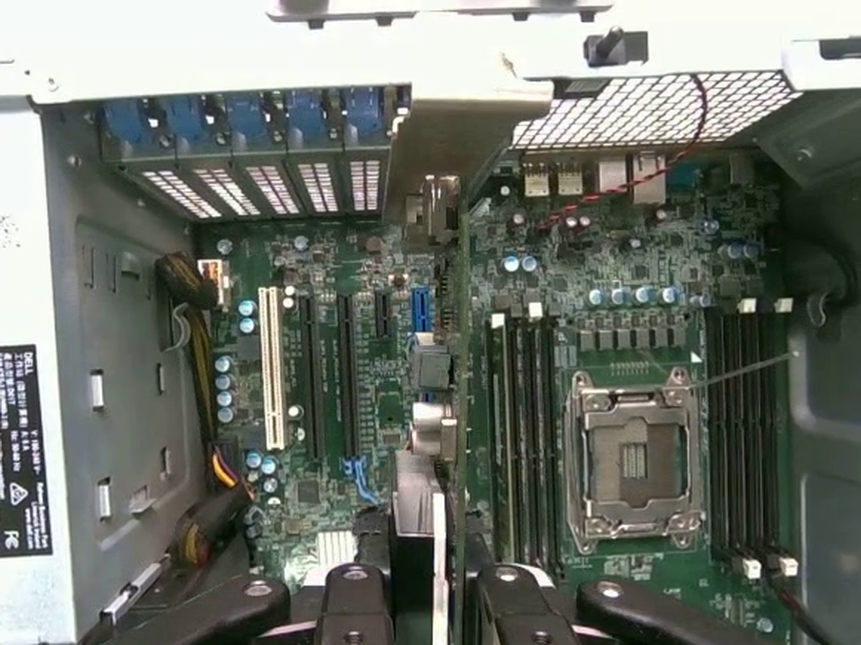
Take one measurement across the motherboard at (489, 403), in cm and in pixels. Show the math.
Real span ≈ 31.7 cm
Edges: (219, 410), (785, 397)
Span in pixels = √((785 - 219)² + (410 - 397)²) = 566 px
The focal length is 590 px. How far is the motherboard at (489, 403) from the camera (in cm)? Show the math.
Distance from the camera = focal length · real span / span in pixels = 590 · 31.7 / 566 = 33.0 cm
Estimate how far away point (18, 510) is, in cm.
17.6
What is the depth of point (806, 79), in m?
0.190
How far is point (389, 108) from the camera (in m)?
0.208
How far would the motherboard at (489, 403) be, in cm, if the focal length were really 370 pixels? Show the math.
Distance from the camera = focal length · real span / span in pixels = 370 · 31.7 / 566 = 20.7 cm
